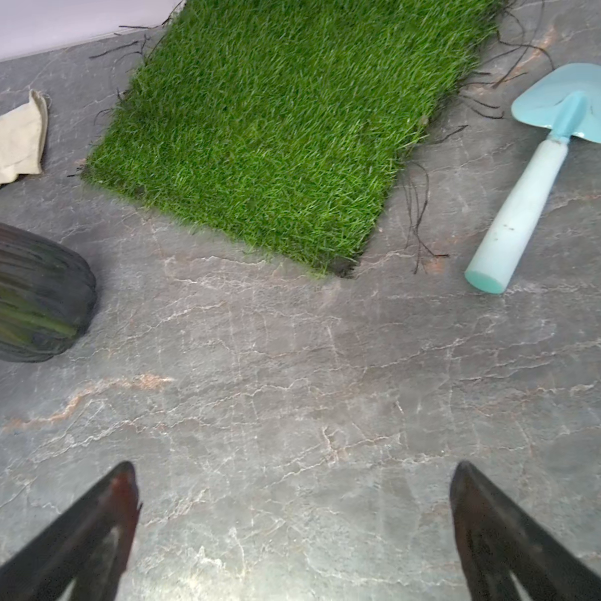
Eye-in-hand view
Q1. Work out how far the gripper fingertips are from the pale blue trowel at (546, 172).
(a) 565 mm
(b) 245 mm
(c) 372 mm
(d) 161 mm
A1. b

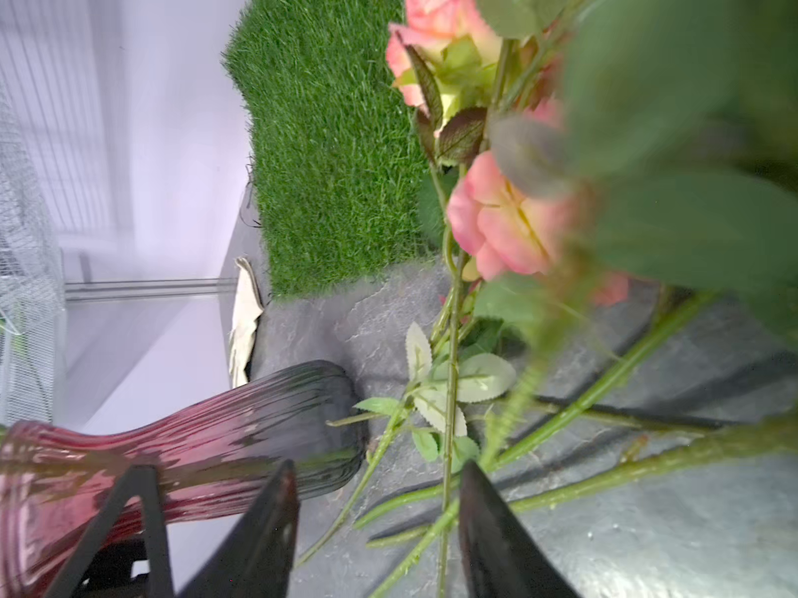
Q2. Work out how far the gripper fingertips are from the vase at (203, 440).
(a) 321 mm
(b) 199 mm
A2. b

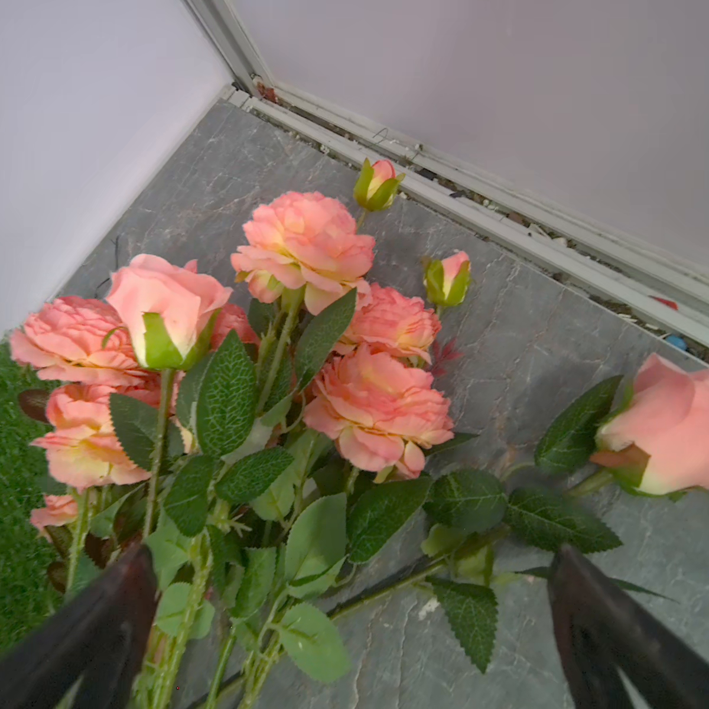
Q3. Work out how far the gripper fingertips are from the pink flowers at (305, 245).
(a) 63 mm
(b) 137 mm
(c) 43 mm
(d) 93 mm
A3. b

